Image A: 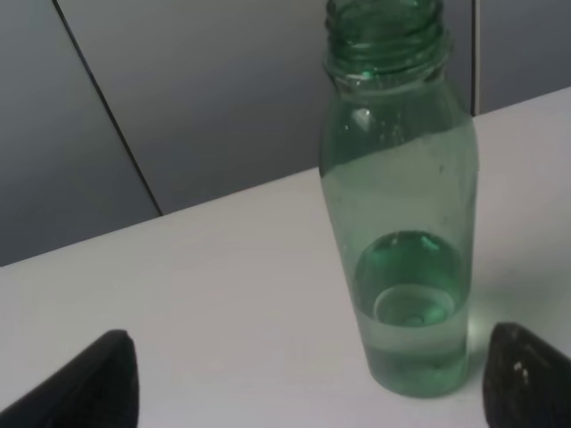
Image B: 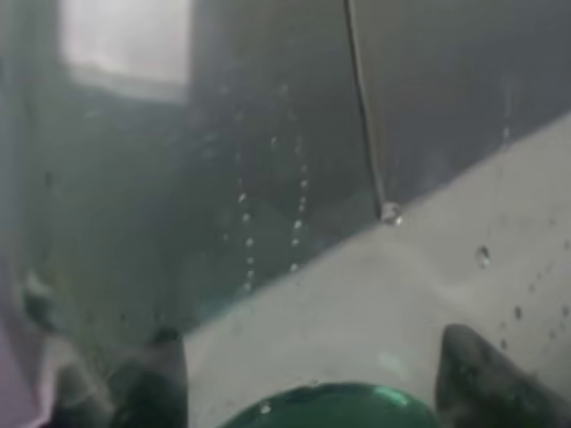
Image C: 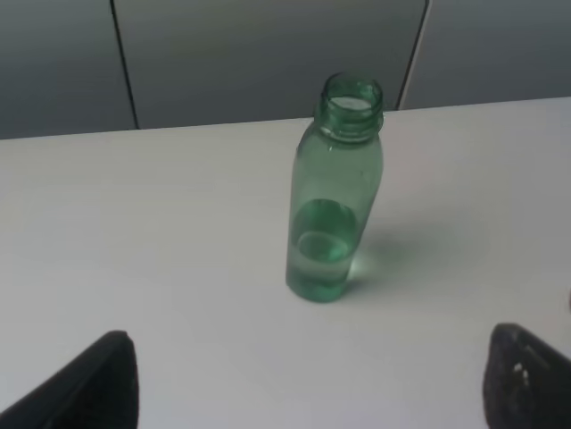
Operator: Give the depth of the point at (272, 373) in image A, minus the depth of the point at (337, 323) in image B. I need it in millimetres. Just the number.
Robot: 158
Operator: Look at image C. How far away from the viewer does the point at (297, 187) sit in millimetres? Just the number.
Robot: 380
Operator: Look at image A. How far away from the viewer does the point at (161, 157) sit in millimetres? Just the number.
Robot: 582
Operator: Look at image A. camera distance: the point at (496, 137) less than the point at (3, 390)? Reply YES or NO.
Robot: NO.
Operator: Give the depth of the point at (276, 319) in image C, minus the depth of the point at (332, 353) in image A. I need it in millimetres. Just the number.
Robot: 134
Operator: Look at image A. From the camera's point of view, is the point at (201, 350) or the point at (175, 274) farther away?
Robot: point at (175, 274)
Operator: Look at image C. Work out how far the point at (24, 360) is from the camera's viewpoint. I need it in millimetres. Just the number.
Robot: 418
